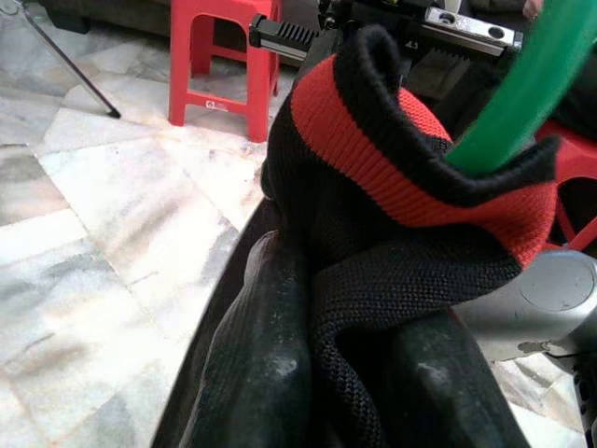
Please compare pixel column 6, row 198 and pixel column 63, row 400 and say which is nearer to the camera. pixel column 63, row 400
Is distance camera to pixel column 131, row 63 smaller than 4 meters? yes
Along the viewing direction, how far away is pixel column 90, row 147? Measure in m. 1.144 meters
